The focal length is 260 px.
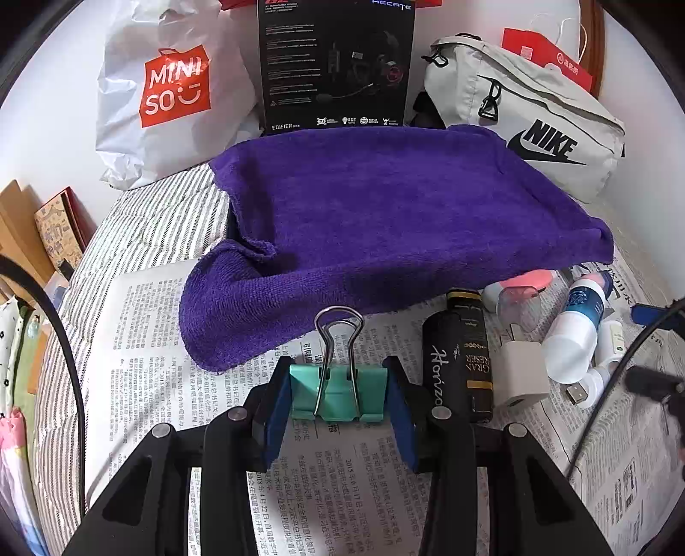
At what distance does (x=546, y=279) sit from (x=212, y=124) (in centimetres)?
37.4

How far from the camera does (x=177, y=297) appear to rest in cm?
14.9

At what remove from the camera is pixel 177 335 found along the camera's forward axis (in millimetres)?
134

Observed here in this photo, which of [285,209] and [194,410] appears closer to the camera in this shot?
[194,410]

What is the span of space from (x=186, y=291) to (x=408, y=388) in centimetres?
10.6

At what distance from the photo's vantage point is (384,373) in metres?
0.106

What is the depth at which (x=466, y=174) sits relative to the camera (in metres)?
0.253

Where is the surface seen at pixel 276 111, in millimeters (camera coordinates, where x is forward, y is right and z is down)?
(296, -87, -261)

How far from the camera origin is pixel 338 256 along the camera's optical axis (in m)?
0.166

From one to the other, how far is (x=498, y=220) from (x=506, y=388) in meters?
0.165

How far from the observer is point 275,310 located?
0.111 metres

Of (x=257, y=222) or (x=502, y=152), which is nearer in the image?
(x=257, y=222)

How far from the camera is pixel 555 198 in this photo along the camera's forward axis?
0.676 feet

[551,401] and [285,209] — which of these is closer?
[551,401]

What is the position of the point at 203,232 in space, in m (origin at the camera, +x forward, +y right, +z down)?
(0.195, -0.113, -0.054)

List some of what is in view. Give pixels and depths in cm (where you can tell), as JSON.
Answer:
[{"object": "grey Nike bag", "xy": [527, 128], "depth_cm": 24.2}, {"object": "black headset box", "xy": [336, 64]}, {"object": "white charger plug", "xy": [525, 374], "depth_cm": 9.6}, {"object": "green binder clip", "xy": [338, 396], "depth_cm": 10.6}, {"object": "black tube", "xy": [460, 355], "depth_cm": 11.7}, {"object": "purple towel", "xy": [385, 214], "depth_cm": 19.6}]

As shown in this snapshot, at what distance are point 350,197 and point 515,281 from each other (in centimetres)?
14.5

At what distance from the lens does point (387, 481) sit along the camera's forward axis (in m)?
0.092
